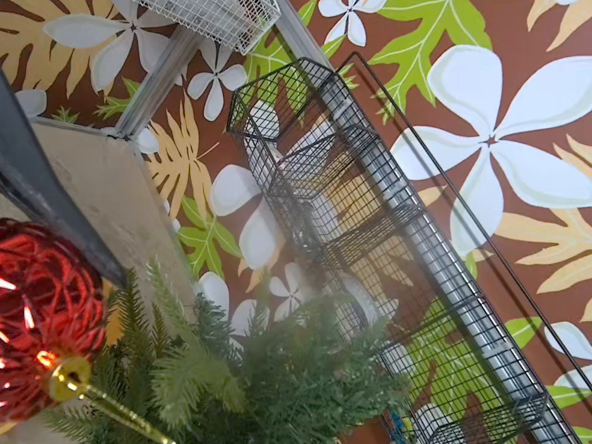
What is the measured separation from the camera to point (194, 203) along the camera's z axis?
2.584ft

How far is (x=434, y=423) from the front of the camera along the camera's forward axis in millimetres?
552

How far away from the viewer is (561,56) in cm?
49.6

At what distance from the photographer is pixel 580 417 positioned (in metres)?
0.476

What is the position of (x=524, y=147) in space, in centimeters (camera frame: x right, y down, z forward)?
(24.6, -7.4, 51.1)

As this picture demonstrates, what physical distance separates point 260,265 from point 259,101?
25.9 cm

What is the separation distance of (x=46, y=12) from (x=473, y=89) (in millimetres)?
616

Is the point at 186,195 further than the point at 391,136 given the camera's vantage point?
Yes

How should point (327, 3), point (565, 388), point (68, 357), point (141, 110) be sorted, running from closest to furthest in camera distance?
point (68, 357) → point (565, 388) → point (327, 3) → point (141, 110)

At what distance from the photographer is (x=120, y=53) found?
735mm

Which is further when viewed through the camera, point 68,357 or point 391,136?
point 391,136

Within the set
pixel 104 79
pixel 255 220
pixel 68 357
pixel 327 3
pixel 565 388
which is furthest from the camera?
pixel 104 79

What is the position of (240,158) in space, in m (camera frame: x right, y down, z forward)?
(-0.103, -0.104, 0.728)

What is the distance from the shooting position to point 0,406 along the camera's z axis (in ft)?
0.290

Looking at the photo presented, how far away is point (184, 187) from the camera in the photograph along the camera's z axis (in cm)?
80.3

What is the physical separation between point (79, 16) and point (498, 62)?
1.987ft

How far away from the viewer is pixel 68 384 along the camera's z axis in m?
0.090

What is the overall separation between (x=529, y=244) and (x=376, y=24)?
330 mm

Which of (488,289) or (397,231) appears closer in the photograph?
(488,289)

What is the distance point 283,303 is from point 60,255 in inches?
23.17

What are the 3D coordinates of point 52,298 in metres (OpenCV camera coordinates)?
(-0.064, 0.019, 0.096)

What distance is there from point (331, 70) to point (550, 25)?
0.773 ft

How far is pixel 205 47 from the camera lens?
0.775m
